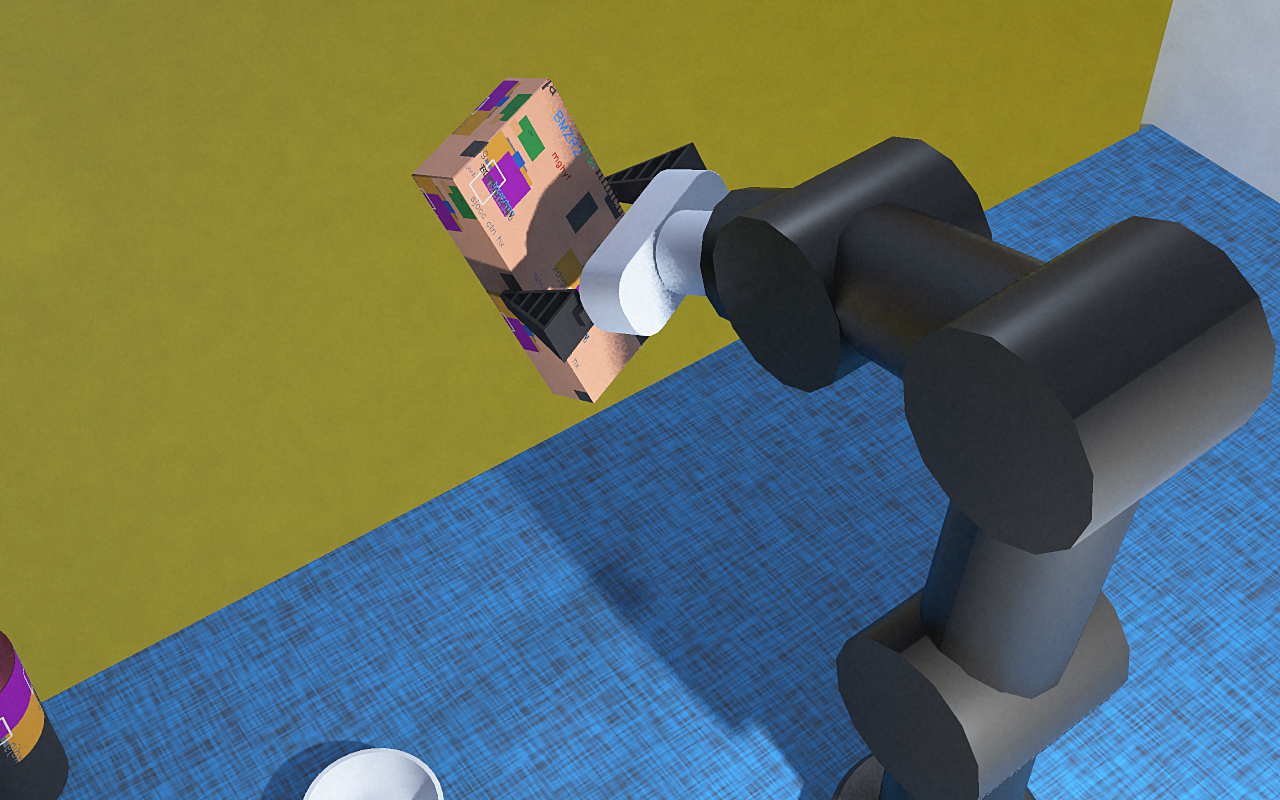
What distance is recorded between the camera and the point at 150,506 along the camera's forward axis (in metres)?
2.037

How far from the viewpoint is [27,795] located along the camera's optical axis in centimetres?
92.4

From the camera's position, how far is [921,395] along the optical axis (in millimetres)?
624

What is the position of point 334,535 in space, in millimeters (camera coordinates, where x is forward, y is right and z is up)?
(2001, -385, -171)

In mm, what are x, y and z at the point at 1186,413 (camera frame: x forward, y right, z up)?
(584, 201, -5)

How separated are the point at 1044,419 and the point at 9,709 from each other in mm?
606

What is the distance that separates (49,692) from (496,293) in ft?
3.778

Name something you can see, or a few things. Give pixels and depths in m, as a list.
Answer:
- box [530, 218]: 0.914 m

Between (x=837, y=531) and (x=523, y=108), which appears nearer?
(x=523, y=108)

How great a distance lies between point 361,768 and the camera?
95.0 centimetres

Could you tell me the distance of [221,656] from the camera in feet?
3.360

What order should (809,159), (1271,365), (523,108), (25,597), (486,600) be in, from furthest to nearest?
(809,159)
(25,597)
(486,600)
(523,108)
(1271,365)

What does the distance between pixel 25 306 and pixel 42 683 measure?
26.79 inches

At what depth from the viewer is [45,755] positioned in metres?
0.925

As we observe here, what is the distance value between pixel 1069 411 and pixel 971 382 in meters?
0.047

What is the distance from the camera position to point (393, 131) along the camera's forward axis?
2595 mm

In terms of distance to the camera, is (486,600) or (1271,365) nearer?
(1271,365)

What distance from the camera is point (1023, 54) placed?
273.7 centimetres
